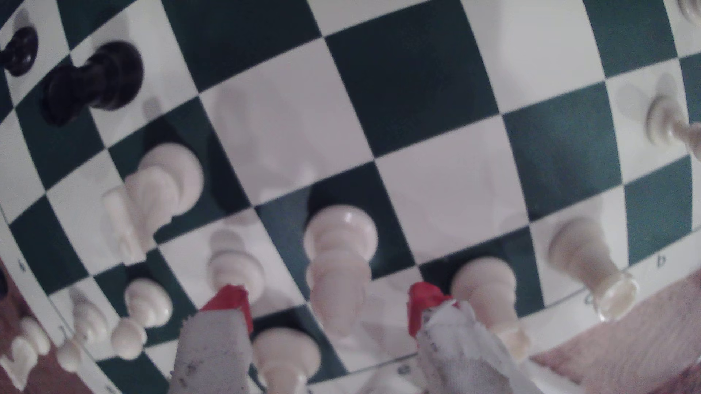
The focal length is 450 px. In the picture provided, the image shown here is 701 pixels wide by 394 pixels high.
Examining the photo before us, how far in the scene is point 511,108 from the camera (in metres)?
0.115

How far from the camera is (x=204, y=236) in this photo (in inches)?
5.04

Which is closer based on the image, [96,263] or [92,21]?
[92,21]

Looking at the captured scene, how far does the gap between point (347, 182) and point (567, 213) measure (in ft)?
0.225

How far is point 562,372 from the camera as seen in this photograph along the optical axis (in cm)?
16.2

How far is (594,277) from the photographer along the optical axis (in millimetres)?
111

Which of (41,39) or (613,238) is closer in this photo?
(41,39)

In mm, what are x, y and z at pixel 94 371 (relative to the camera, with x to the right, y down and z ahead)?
(-127, 77, 156)

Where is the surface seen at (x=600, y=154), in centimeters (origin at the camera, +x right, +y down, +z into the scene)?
(7.1, -1.6, 12.1)

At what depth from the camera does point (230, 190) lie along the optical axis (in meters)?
0.122

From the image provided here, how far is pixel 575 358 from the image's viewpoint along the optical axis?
15.9cm

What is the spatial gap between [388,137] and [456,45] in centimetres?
3.1

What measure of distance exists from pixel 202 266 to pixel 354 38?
0.270ft

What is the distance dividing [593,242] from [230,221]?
109mm

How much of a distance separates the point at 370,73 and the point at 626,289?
0.091 metres

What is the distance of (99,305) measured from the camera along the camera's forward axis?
0.457 ft

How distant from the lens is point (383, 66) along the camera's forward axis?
11.0cm

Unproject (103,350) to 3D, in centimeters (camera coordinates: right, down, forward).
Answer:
(-11.2, 6.2, 14.9)

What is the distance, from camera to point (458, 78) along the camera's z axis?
111 millimetres

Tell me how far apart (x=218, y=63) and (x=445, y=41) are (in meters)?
0.059

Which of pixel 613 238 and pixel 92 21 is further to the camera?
pixel 613 238
